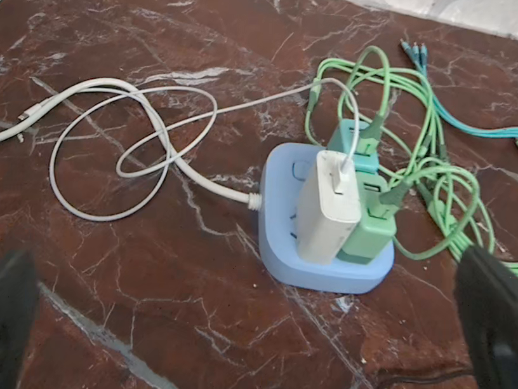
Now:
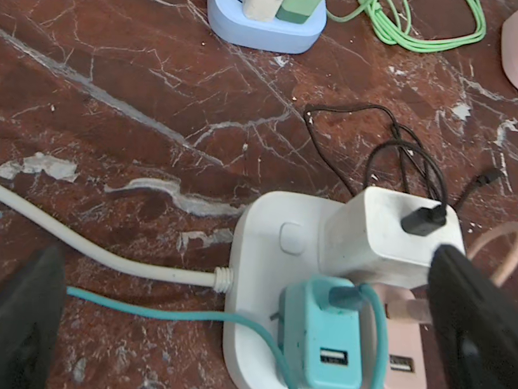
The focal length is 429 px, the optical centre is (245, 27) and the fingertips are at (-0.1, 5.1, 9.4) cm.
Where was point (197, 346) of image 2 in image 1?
out of view
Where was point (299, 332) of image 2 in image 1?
out of view
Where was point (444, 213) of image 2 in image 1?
out of view
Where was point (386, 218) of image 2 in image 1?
out of view
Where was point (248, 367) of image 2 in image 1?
out of view
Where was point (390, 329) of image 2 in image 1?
out of view
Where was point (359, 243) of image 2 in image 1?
out of view
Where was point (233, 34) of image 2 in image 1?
[288, 276]
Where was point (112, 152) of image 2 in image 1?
out of view
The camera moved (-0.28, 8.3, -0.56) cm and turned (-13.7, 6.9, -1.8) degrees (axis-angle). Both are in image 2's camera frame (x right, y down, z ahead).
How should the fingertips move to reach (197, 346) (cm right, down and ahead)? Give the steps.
Match in image 1: out of view, so can't triangulate
Estimated depth ≈ 23.7 cm
Right of the camera ≈ -2.7 cm
Down from the camera ≈ 16.5 cm
From the fingertips = (right, down, depth) - fingertips = (-2.7, 16.5, 23.7) - (-0.1, 5.1, 9.4) = (-2.6, 11.4, 14.3) cm
Would the fingertips close on that exact spot? no
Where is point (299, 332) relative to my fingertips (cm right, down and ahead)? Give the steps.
Match in image 1: out of view, so can't triangulate
Estimated depth ≈ 19.5 cm
Right of the camera ≈ 2.5 cm
Down from the camera ≈ 13.0 cm
From the fingertips = (right, down, depth) - fingertips = (2.5, 13.0, 19.5) - (-0.1, 5.1, 9.4) = (2.6, 7.9, 10.1) cm
Would the fingertips close on that exact spot? no
